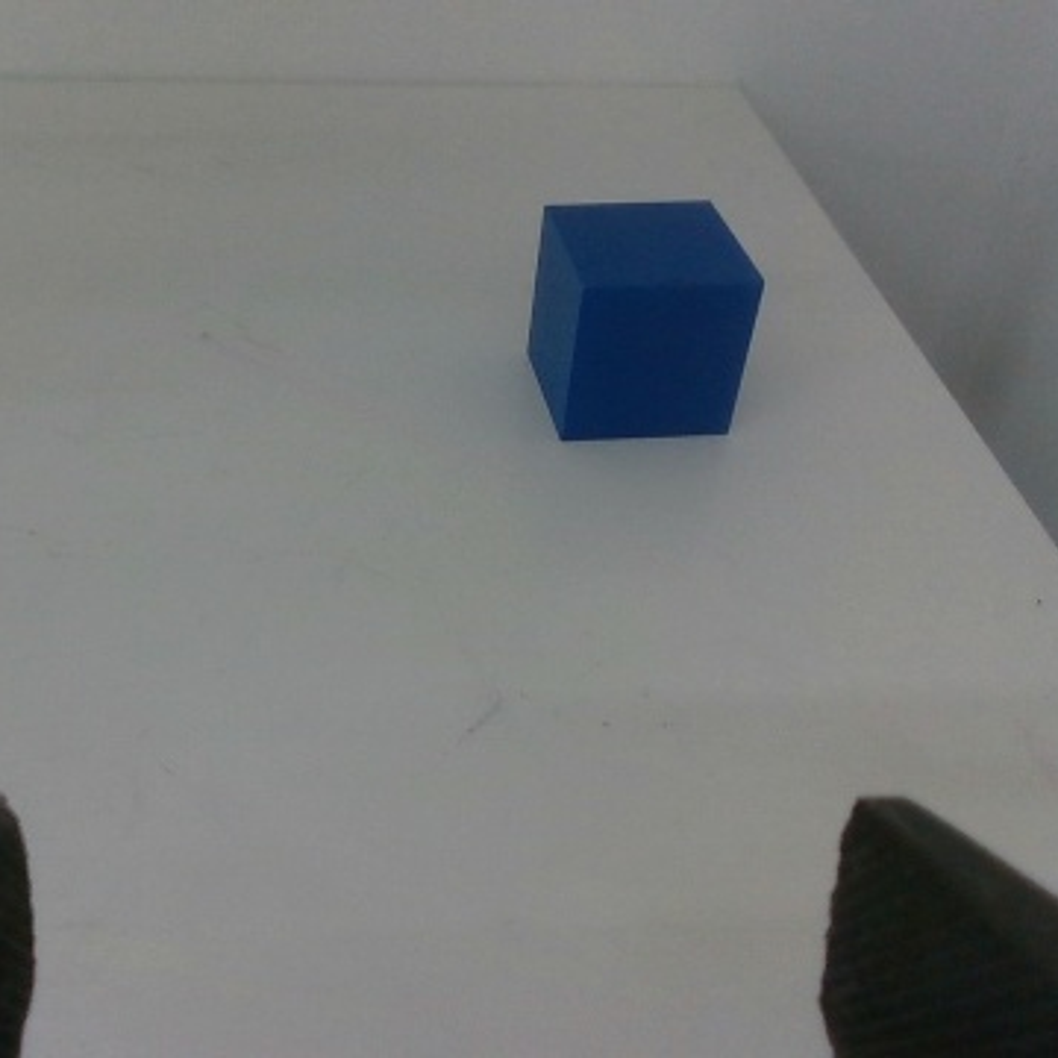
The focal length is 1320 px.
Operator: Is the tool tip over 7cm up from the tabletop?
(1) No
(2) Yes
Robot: 2
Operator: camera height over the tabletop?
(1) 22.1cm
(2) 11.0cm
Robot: 1
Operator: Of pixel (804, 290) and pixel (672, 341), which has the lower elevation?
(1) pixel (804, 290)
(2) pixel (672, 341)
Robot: 1
